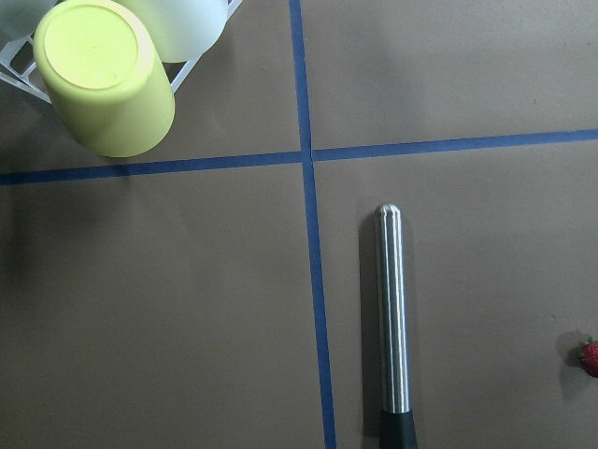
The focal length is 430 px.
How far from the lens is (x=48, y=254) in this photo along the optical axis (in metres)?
0.367

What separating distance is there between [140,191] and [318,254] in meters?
0.161

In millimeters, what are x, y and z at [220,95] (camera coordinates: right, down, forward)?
(-68, -112, 372)

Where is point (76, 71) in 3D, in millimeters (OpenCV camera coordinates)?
(-109, -76, 212)

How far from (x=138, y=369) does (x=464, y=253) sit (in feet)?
0.976

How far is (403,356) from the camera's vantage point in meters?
0.359

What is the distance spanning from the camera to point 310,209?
0.375m

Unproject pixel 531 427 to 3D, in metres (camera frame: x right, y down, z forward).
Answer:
(0.204, 0.176, 0.381)

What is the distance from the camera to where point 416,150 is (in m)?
0.379

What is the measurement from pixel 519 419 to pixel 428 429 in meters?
0.081

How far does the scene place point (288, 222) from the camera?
1.227 ft

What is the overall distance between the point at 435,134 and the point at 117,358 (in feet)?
1.097

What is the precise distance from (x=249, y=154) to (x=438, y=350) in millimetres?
235

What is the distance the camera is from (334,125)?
37.5cm

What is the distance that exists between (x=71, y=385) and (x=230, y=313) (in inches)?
5.79

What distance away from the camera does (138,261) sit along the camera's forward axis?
1.213 feet

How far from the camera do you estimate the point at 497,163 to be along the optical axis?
1.246 feet

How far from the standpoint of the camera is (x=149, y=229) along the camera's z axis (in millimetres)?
370
